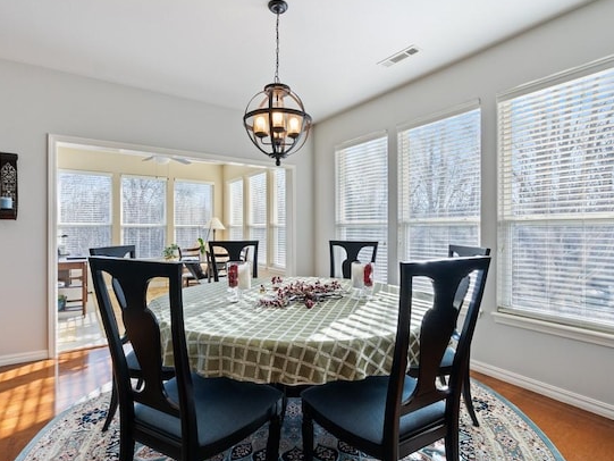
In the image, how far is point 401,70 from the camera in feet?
10.7

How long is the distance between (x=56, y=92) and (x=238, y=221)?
425 cm

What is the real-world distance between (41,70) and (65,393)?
112 inches

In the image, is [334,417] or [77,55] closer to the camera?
[334,417]

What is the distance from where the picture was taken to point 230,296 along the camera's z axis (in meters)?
2.08

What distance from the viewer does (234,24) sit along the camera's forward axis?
2497mm

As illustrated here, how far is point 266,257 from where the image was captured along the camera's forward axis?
619 cm

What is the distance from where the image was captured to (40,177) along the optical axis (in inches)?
124

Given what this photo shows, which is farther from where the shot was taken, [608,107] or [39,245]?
[39,245]

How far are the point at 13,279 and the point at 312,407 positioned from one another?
3135 millimetres

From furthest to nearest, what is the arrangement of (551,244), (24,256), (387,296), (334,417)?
(24,256) > (551,244) > (387,296) > (334,417)

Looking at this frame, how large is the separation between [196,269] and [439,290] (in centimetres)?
435

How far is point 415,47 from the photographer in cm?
284

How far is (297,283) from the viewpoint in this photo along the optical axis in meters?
2.36

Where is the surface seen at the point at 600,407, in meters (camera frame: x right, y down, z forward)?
(1.91, 1.14, 2.24)

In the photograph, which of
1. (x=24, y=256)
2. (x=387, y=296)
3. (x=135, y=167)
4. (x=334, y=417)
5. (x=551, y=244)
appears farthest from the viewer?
(x=135, y=167)

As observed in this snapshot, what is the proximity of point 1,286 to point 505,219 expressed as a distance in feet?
14.3

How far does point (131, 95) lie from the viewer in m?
3.57

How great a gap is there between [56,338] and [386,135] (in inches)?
155

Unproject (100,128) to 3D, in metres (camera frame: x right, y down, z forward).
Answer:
(-2.07, -1.02, 3.41)

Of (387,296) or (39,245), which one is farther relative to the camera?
(39,245)

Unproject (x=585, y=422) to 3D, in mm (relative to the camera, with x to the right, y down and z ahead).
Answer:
(1726, 1193, 2146)

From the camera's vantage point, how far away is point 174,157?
156 inches
